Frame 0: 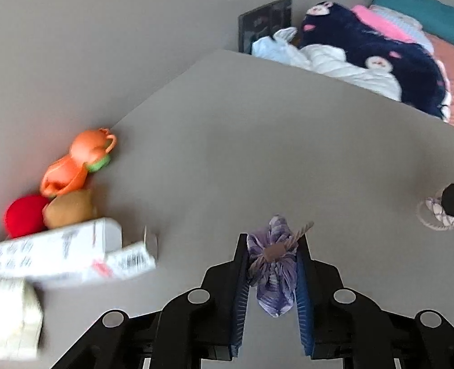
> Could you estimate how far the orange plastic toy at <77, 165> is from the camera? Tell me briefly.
7.9 in.
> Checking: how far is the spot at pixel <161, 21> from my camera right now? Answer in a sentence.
It's roughly 9.8 in from the lens.
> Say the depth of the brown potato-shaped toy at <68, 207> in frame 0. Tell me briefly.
Roughly 6.6 in from the viewpoint.
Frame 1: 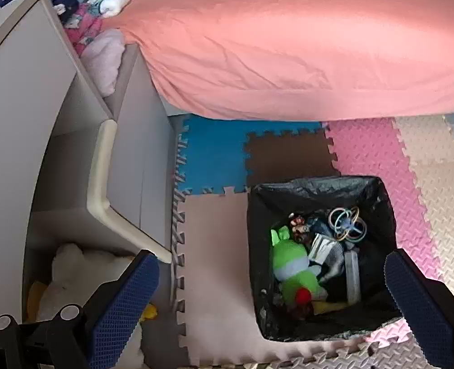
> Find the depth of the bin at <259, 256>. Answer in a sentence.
The camera is 22.6 in from the bin at <259, 256>.
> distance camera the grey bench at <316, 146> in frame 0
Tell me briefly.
8.8 in, roughly.
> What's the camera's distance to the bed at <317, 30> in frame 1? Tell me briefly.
24.3 in or so.
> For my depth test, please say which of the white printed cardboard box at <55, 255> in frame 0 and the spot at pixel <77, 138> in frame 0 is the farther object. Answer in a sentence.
It's the spot at pixel <77, 138> in frame 0.
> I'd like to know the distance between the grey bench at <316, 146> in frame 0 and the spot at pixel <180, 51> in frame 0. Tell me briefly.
About 7.7 in, straight-line.
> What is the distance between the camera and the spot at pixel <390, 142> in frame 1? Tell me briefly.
Roughly 34.4 in.
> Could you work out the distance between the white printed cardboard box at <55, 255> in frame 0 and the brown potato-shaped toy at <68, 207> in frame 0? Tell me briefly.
Around 1.4 in.
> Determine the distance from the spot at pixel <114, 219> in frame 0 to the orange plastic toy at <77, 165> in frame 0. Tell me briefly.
Estimated: 2.2 in.
